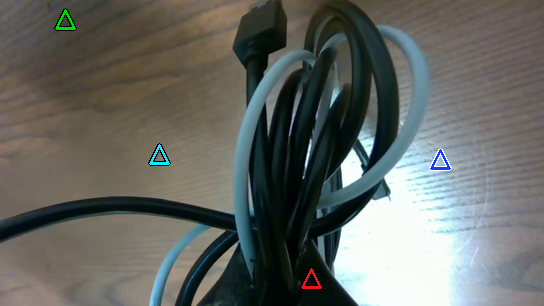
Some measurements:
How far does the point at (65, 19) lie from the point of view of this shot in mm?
About 220 millimetres from the camera.
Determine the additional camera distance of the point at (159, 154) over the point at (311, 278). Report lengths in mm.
The gap is 182 millimetres.
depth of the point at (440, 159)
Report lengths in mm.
Roughly 176 millimetres from the viewpoint.
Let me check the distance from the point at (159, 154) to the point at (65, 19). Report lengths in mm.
roughly 130 millimetres
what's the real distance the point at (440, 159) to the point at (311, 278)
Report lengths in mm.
Roughly 153 millimetres in a straight line.
